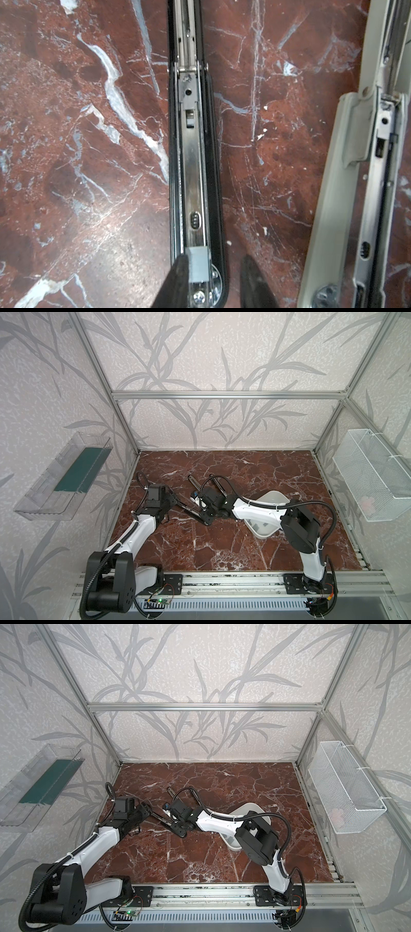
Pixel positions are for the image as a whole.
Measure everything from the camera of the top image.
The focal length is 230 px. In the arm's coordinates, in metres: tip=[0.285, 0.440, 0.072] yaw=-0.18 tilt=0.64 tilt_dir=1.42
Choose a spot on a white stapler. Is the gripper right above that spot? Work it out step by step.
White stapler: at (346, 178)
Where the gripper would land: (210, 244)
Error right in the image: about 0.088 m
Error up in the image: about 0.033 m
Image right, in the arm's axes = (cos(yaw), sin(yaw)) = (cos(-0.18), sin(-0.18)) = (0.984, -0.179)
Image up, in the arm's axes = (-sin(yaw), cos(yaw)) = (0.179, 0.984)
Move = error right * image right + error up * image up = 0.088 * (0.984, -0.179) + 0.033 * (0.179, 0.984) = (0.092, 0.017) m
Target = tip + move = (0.285, 0.440) + (0.092, 0.017) = (0.377, 0.457) m
Length of the move = sqrt(0.092^2 + 0.017^2) = 0.094 m
Lined up (within 0.02 m)? 0.094 >= 0.02, so no
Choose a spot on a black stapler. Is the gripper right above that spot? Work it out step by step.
Black stapler: at (194, 161)
Where the gripper would land: (210, 244)
Error right in the image: about -0.009 m
Error up in the image: about 0.043 m
Image right, in the arm's axes = (cos(yaw), sin(yaw)) = (cos(-0.18), sin(-0.18)) = (0.984, -0.179)
Image up, in the arm's axes = (-sin(yaw), cos(yaw)) = (0.179, 0.984)
Move = error right * image right + error up * image up = -0.009 * (0.984, -0.179) + 0.043 * (0.179, 0.984) = (-0.001, 0.044) m
Target = tip + move = (0.285, 0.440) + (-0.001, 0.044) = (0.284, 0.484) m
Length of the move = sqrt((-0.001)^2 + 0.044^2) = 0.044 m
Lined up (within 0.02 m)? 0.044 >= 0.02, so no
